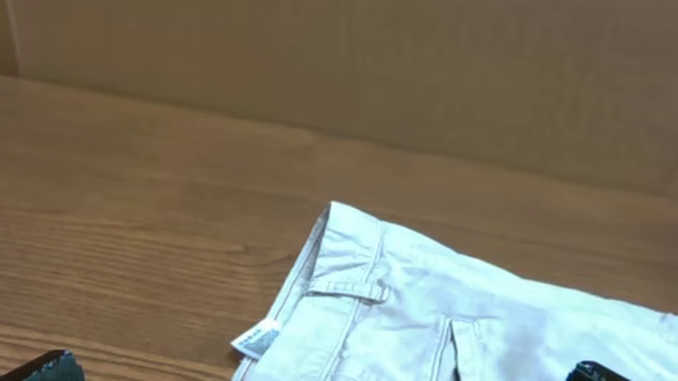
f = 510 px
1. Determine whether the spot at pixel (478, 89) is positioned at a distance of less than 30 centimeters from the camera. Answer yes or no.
no
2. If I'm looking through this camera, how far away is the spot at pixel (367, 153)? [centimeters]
around 59.8 centimeters
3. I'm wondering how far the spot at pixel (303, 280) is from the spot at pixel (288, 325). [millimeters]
around 54 millimeters
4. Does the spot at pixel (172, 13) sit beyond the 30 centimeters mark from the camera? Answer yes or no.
yes
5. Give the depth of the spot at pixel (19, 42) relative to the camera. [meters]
around 0.617 meters
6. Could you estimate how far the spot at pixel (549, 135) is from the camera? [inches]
around 23.9 inches
